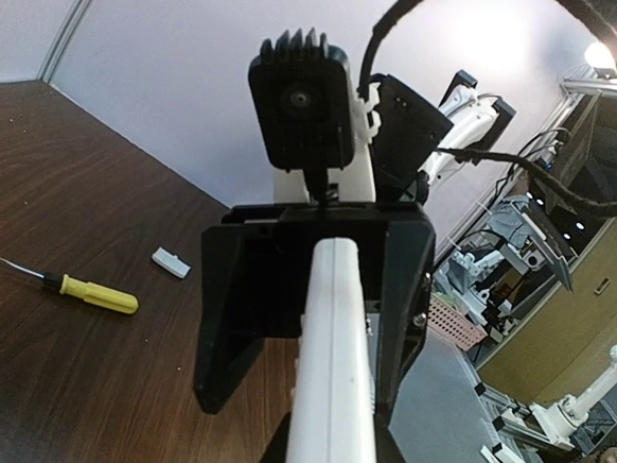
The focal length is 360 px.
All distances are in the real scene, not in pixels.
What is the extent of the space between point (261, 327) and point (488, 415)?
2.438ft

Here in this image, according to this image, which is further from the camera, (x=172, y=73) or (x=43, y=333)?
(x=172, y=73)

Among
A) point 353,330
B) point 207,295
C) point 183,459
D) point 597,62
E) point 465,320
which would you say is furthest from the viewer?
point 465,320

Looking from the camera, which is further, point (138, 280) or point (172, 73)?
point (172, 73)

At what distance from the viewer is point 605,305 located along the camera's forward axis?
1980mm

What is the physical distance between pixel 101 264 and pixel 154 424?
19.1cm

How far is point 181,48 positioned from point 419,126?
2.075 feet

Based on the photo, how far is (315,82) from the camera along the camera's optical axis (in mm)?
119

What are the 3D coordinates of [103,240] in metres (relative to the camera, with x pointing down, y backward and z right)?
(0.009, -0.383, -0.248)

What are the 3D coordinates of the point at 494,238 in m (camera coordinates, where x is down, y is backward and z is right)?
(0.014, -0.799, 0.458)

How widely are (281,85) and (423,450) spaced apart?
505 millimetres

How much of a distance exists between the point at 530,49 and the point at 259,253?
0.836m

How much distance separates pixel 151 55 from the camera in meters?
0.645

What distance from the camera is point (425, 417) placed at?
0.505 m

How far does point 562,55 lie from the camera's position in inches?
25.35

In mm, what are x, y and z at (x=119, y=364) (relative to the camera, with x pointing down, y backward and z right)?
(115, -271, -169)

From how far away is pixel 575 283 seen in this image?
2.353 meters

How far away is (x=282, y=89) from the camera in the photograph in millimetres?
122

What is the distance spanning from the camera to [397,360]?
0.104 m

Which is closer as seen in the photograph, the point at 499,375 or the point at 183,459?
the point at 183,459

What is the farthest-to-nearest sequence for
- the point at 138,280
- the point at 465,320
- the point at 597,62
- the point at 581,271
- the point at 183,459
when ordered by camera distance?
the point at 581,271 > the point at 465,320 > the point at 597,62 > the point at 138,280 > the point at 183,459

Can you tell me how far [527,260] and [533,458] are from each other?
64.8 centimetres

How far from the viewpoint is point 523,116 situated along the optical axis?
69.7 centimetres
